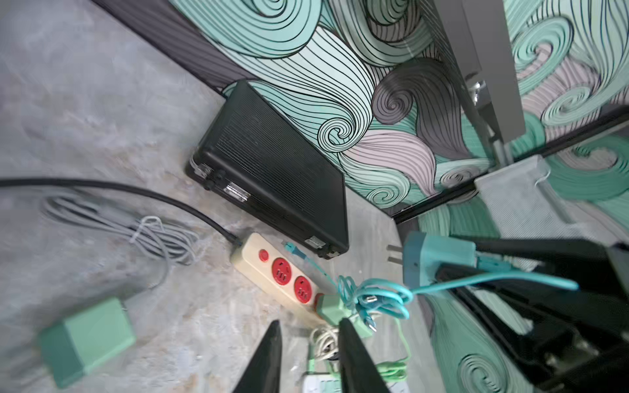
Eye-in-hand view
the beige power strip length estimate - 14.6 centimetres.
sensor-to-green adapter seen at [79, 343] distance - 15.9 centimetres.
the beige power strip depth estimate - 30.0 centimetres.
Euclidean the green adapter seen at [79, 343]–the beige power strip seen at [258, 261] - 17.2 centimetres.
